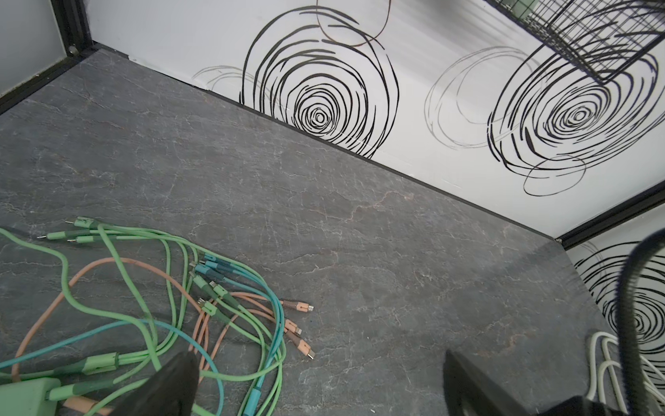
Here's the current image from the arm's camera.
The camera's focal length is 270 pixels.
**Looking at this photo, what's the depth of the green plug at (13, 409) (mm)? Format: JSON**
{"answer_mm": 164}

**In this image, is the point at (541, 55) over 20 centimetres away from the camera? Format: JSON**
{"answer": true}

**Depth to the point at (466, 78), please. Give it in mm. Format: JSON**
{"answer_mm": 505}

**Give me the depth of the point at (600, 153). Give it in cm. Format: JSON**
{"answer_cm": 59.7}

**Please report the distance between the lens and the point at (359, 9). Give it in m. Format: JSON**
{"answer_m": 0.437}

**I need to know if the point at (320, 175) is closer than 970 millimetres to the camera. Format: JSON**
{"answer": true}

